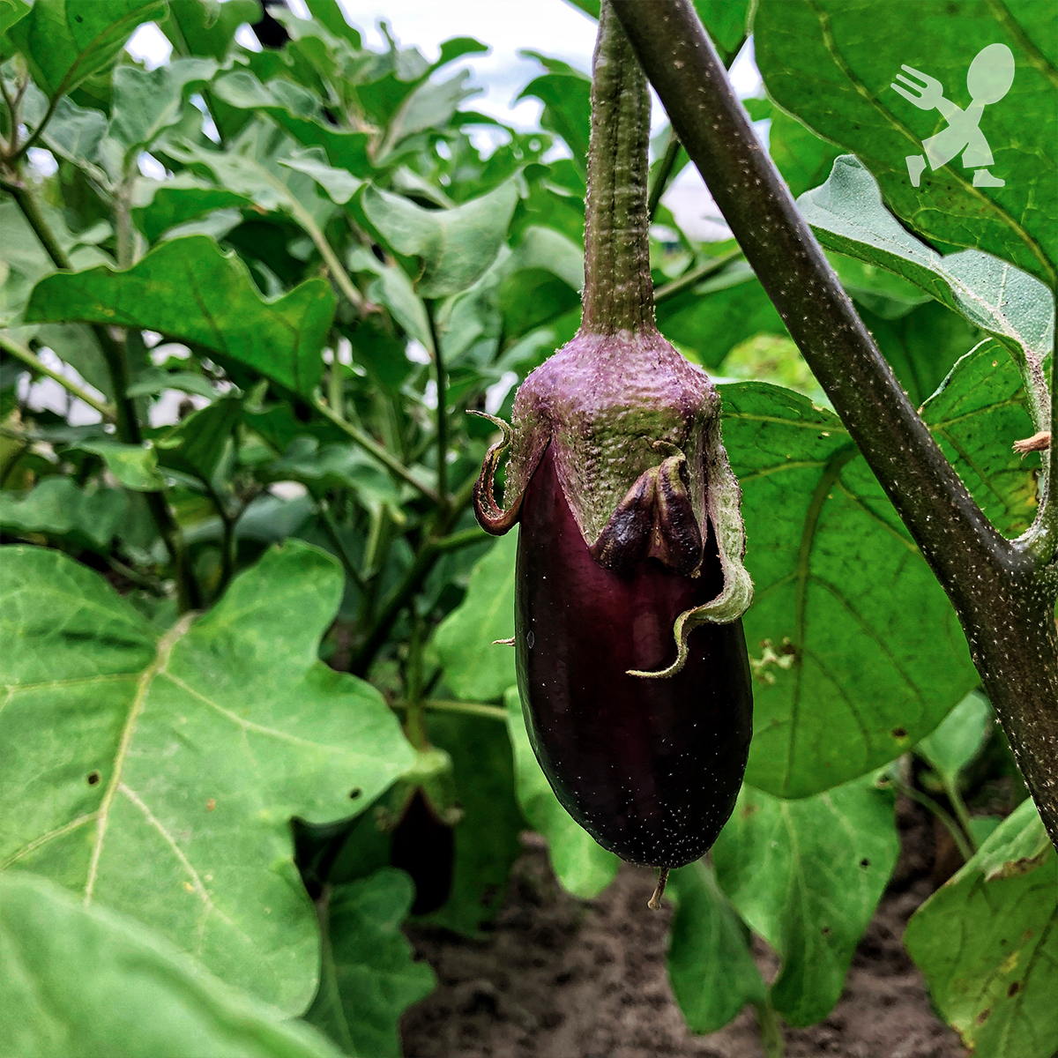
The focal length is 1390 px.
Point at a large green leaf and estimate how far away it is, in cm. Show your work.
Pixel: (858, 576)
Opposite edges: (804, 794), (966, 356)
Size in pixels = sqrt((966 - 804)^2 + (794 - 356)^2) = 467 px
True size: about 13.9 cm
Depth = focal length * true size / size in pixels = 1390 * 13.9 / 467 = 41.4 cm
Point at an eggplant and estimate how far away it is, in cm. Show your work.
Pixel: (626, 533)
Opposite edges: (607, 0), (651, 901)
Size in pixels = sqrt((651 - 607)^2 + (901 - 0)^2) = 902 px
True size: about 18.5 cm
Depth = focal length * true size / size in pixels = 1390 * 18.5 / 902 = 28.5 cm
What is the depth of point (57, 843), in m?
0.440
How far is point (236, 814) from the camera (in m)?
0.474
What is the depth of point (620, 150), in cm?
28.0
